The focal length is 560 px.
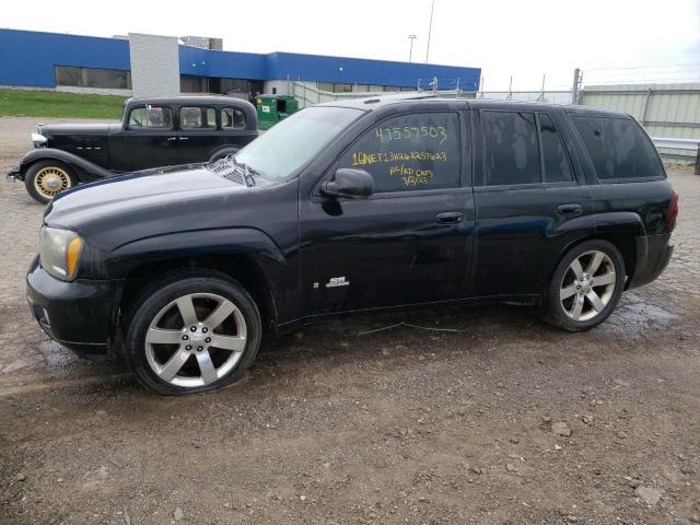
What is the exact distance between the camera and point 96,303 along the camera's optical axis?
3.08 metres

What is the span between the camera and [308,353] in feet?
13.2

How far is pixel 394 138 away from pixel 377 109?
8.8 inches

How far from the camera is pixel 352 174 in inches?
133

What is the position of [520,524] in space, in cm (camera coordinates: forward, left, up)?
(247, -75, -116)

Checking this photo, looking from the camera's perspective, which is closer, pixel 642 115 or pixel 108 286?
pixel 108 286

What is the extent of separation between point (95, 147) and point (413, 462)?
8.87 meters

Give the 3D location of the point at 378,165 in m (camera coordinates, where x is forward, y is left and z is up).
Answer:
(3.70, -0.19, 0.64)

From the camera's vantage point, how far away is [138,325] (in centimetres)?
315

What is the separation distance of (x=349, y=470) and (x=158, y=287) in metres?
1.48

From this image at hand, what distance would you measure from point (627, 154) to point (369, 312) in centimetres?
252

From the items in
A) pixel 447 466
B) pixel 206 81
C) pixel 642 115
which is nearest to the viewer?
pixel 447 466

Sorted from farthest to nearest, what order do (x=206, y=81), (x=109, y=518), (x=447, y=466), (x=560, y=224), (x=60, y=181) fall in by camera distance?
(x=206, y=81)
(x=60, y=181)
(x=560, y=224)
(x=447, y=466)
(x=109, y=518)

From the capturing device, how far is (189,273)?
329 centimetres

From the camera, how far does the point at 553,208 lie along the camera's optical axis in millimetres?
4121

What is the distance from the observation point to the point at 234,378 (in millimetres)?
3520

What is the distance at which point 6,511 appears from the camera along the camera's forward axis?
95.7 inches

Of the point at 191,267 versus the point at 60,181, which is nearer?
the point at 191,267

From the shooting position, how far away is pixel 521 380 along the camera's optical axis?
3768 mm

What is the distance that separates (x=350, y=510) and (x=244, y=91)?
52059 millimetres

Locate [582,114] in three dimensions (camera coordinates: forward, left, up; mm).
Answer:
(4418, -1839, 1172)

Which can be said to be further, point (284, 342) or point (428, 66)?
point (428, 66)

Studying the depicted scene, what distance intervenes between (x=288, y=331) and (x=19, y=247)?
448 centimetres
